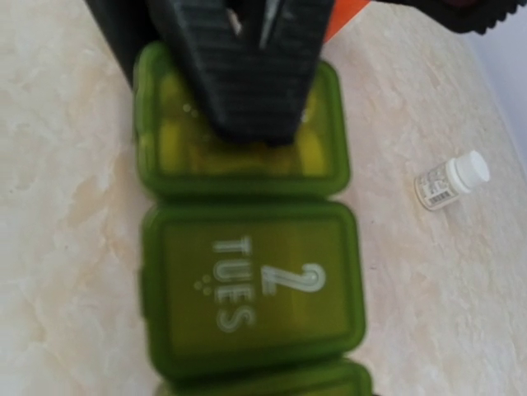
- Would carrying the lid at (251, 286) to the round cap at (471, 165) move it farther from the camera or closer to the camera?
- farther
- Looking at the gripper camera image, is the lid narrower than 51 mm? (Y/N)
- Y
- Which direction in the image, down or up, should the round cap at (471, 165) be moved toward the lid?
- down
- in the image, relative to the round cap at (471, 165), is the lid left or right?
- left
